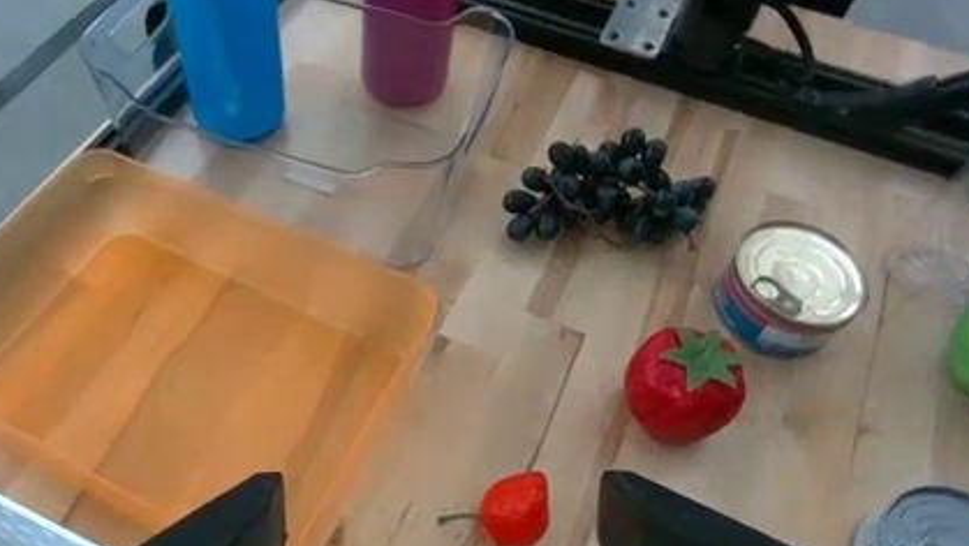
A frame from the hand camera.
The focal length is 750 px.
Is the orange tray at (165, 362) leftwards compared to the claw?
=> yes
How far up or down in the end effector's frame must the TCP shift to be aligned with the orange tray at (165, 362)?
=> 10.2 cm down
